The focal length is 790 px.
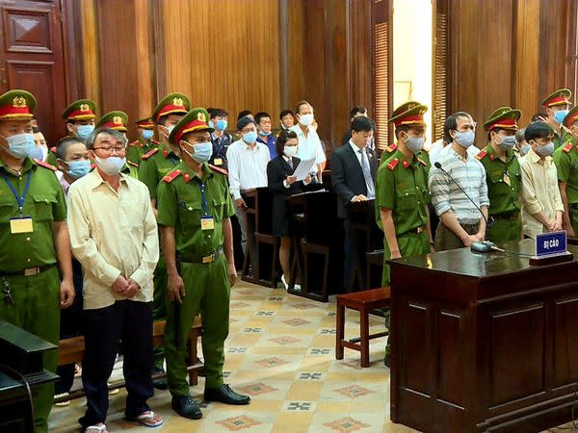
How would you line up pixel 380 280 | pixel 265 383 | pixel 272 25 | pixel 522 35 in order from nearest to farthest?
pixel 265 383, pixel 380 280, pixel 522 35, pixel 272 25

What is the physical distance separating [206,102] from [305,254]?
385 cm

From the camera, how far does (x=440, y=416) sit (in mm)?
3584

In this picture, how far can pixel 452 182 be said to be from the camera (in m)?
4.79

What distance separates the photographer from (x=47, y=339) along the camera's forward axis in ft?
11.5

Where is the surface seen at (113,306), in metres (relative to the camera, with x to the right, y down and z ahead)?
(-0.81, 0.41, 3.66)

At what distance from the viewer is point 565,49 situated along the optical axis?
27.8 ft

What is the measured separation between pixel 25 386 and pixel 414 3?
30.3ft

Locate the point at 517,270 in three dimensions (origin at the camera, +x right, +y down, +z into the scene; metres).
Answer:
(1.03, 0.24, 3.49)

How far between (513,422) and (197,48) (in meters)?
7.26

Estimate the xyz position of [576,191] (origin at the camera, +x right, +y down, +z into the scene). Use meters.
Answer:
(2.14, -0.18, 5.77)

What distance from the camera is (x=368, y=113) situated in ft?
30.8

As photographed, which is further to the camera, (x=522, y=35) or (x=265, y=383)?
(x=522, y=35)

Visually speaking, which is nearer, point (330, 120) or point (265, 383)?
point (265, 383)

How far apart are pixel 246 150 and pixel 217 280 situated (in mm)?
4094

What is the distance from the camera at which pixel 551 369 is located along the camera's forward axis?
370cm

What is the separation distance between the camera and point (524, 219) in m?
5.50

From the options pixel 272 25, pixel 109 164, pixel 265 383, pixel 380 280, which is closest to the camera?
pixel 109 164

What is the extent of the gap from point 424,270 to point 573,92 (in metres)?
5.66

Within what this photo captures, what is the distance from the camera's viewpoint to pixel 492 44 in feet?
27.8

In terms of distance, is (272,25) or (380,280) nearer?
(380,280)

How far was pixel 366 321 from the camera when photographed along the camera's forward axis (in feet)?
15.6

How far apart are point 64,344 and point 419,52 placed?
7875 millimetres
